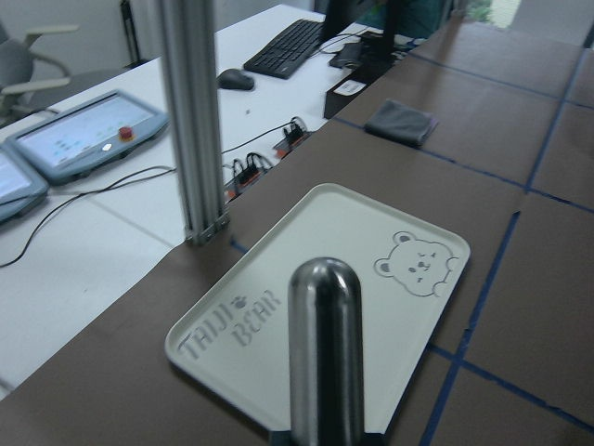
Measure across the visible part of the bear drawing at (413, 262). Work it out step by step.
Physical size: about 8.5 cm
Edges: (390, 253), (447, 277)
Size in pixels = sqrt((447 - 390)^2 + (277 - 253)^2) = 62 px
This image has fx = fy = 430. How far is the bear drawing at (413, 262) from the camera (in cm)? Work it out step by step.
Depth = focal length * physical size / size in pixels = 430 * 8.5 / 62 = 59.0 cm
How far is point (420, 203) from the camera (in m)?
0.721
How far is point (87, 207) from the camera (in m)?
0.800
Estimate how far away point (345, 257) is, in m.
0.625
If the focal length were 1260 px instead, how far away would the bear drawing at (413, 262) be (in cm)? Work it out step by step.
Depth = focal length * physical size / size in pixels = 1260 * 8.5 / 62 = 172.7 cm
